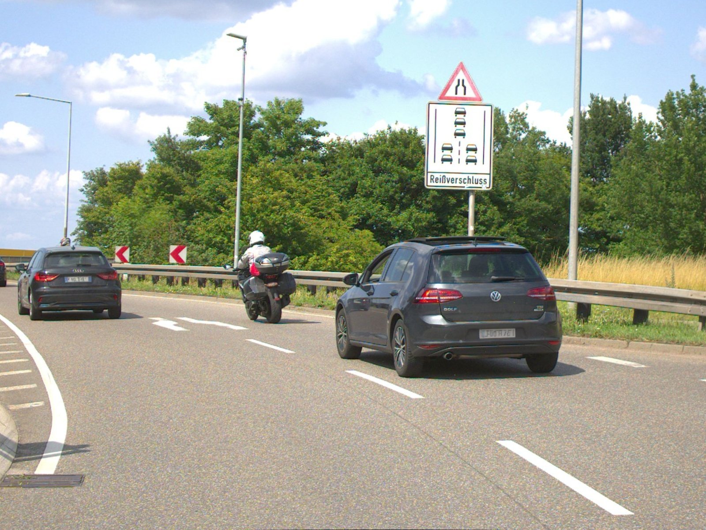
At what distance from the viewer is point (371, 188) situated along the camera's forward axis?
231 ft

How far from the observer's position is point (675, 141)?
69.9 metres

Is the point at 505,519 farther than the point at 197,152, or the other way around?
the point at 197,152

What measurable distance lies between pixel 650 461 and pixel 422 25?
18504 mm

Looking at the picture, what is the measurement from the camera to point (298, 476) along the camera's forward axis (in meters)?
9.69

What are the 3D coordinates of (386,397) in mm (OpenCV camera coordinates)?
(320, 1258, 14498)

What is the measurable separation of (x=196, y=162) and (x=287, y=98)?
583 centimetres

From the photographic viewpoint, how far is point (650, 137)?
73.5 meters

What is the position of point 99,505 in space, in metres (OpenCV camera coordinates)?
(-1.46, 1.37, 8.72)

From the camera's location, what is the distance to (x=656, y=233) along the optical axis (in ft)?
234

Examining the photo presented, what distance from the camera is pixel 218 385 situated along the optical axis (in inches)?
615

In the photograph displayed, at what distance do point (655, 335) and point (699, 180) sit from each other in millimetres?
51776

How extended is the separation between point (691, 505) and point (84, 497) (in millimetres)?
3534

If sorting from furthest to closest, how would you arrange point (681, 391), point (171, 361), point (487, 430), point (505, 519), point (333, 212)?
point (333, 212) > point (171, 361) > point (681, 391) > point (487, 430) > point (505, 519)

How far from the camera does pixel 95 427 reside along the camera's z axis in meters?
12.4

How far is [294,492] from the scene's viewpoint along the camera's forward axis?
909cm

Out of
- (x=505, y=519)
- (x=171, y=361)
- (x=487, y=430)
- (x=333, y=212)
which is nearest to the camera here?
(x=505, y=519)

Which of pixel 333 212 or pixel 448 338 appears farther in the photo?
pixel 333 212

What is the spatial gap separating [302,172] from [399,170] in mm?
4581

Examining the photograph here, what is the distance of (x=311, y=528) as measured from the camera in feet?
26.2

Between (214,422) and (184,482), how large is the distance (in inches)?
121

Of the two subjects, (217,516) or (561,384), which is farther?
(561,384)

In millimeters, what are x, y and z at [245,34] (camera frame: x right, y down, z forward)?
(-3493, -7461, 49290)
